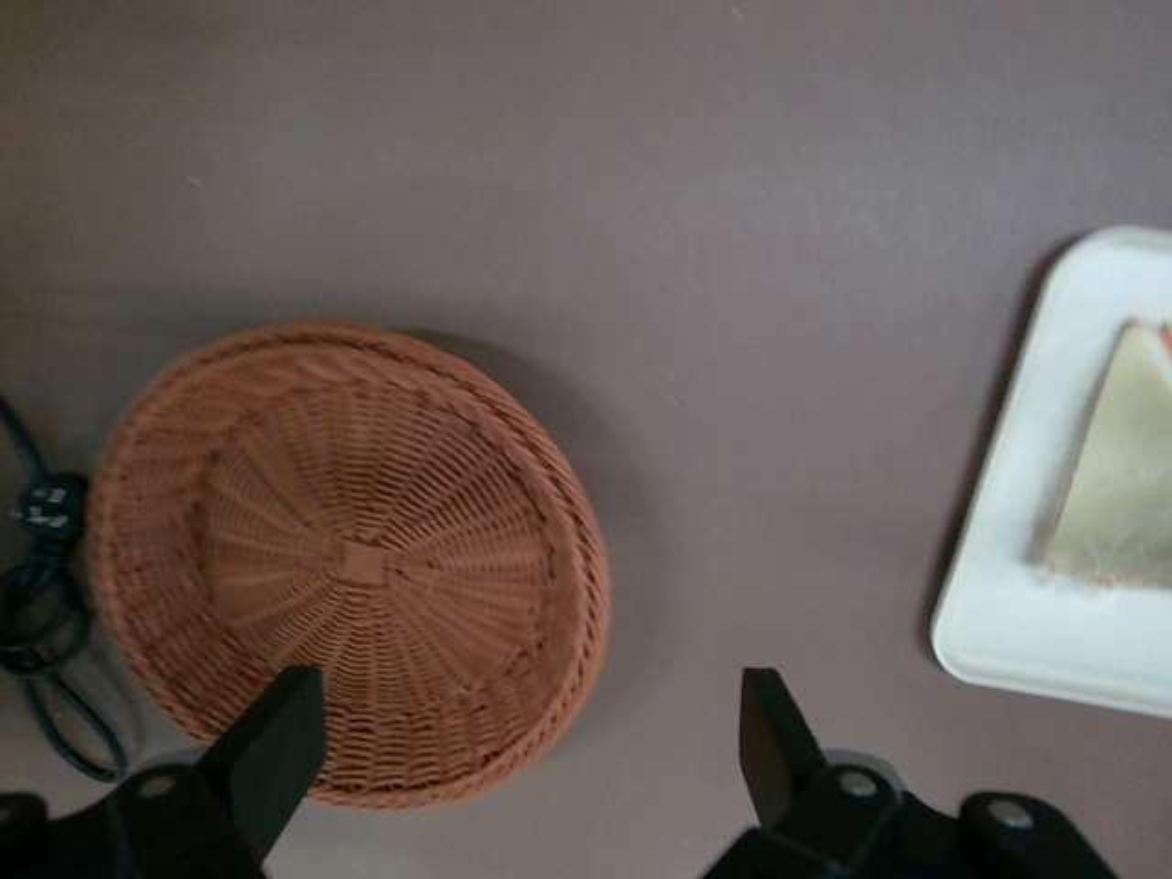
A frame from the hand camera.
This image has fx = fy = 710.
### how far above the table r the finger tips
Approx. 25.3 centimetres.

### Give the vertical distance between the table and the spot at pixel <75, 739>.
Approx. 0.0 centimetres.

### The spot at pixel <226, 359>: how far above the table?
Approx. 4.7 centimetres.

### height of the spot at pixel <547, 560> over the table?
Approx. 1.6 centimetres.

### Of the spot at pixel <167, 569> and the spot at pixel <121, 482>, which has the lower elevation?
The spot at pixel <167, 569>.

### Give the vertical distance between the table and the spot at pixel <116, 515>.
Approx. 4.3 centimetres.

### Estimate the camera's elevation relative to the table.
Approx. 39.5 centimetres.

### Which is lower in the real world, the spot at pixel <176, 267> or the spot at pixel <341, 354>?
The spot at pixel <176, 267>.

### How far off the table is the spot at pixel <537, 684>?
Approx. 3.7 centimetres.

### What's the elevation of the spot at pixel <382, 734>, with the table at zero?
Approx. 2.4 centimetres.

